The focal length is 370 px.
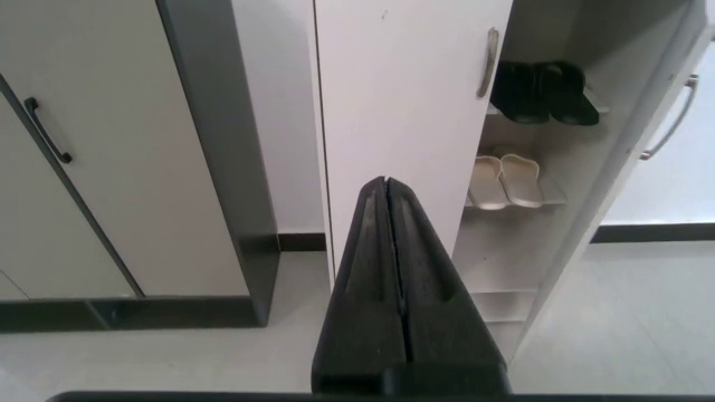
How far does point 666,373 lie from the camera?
74.1 centimetres

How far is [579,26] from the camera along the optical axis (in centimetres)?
62.8

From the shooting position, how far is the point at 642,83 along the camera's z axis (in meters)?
0.488

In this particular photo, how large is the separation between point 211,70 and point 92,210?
29.5 cm

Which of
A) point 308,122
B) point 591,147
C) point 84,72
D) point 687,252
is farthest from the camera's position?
point 687,252

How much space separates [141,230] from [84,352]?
15.04 inches

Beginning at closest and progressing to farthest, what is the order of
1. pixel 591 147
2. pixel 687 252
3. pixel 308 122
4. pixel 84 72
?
pixel 84 72 < pixel 591 147 < pixel 308 122 < pixel 687 252

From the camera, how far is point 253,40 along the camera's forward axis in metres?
0.645

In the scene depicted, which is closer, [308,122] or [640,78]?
[640,78]

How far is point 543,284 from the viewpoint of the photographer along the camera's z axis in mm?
737

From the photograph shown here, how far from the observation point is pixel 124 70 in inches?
17.20

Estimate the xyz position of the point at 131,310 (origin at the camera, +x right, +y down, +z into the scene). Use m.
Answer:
(-0.485, 0.227, 0.790)

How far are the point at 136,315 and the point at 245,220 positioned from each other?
0.360m

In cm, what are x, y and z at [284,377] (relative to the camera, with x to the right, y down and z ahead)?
(-14.3, 34.6, 73.6)

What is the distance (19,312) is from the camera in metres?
0.755

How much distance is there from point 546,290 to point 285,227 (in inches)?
24.14

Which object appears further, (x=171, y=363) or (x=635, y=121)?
(x=171, y=363)

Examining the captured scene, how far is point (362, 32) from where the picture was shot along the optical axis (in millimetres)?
419

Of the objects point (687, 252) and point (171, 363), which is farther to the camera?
point (687, 252)

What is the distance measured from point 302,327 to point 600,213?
619 millimetres

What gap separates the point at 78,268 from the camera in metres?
0.661

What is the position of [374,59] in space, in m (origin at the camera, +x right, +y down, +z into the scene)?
(0.023, -0.176, 0.439)

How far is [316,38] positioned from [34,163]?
441mm
